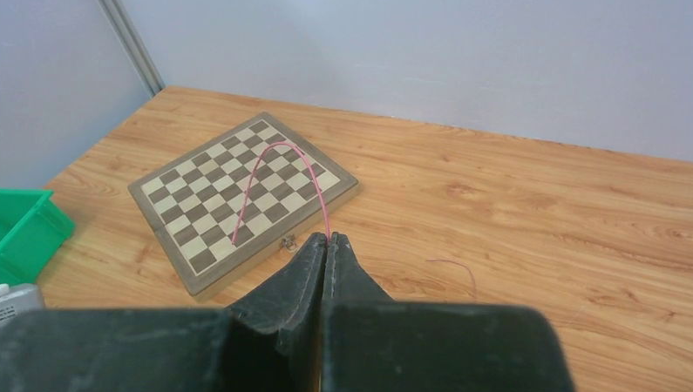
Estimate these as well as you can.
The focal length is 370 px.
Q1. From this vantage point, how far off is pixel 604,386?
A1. 37.8 centimetres.

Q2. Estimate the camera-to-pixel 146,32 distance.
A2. 81.7 centimetres.

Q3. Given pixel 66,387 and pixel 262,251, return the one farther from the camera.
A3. Pixel 262,251.

